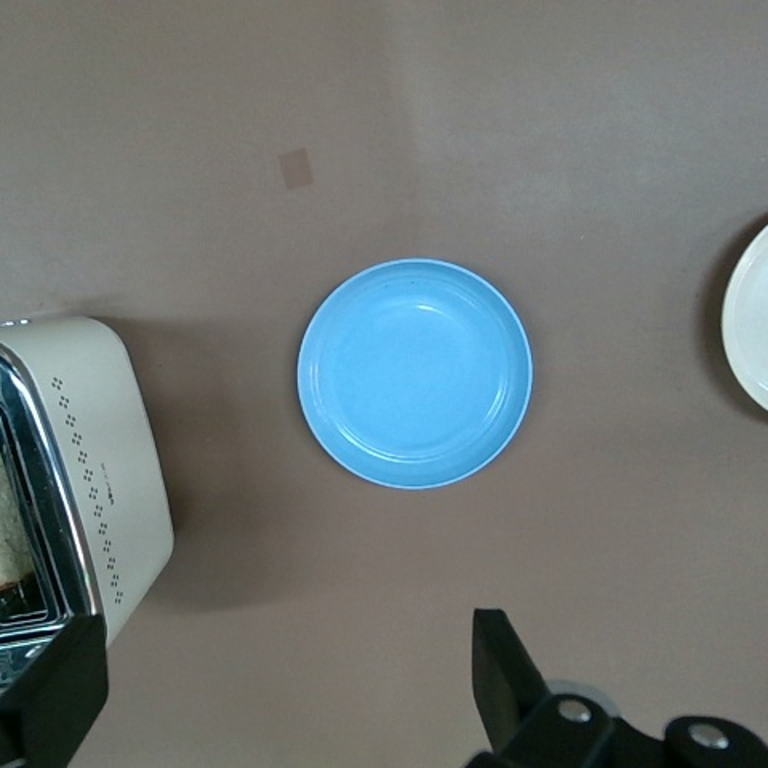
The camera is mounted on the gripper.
Should the camera pan right to bring the cream toaster to the centre of the shot? Format: JSON
=> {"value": "no"}
If the hand sits mid-frame, which side of it, left or right, has less room to spare because of the cream toaster? Format: JSON
=> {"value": "left"}
